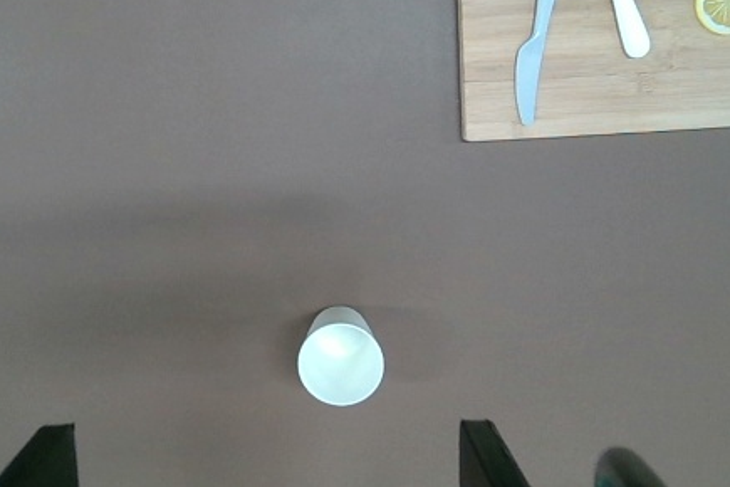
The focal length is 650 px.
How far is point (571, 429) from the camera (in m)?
0.67
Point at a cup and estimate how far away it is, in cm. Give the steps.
Pixel: (343, 361)
Edges: (301, 379), (372, 338)
Size in pixels = sqrt((372 - 301)^2 + (379 - 338)^2) = 82 px
True size ≈ 7.5 cm
Depth = focal length * true size / size in pixels = 650 * 7.5 / 82 = 59.5 cm
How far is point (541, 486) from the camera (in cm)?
68.0
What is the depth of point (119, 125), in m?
0.63
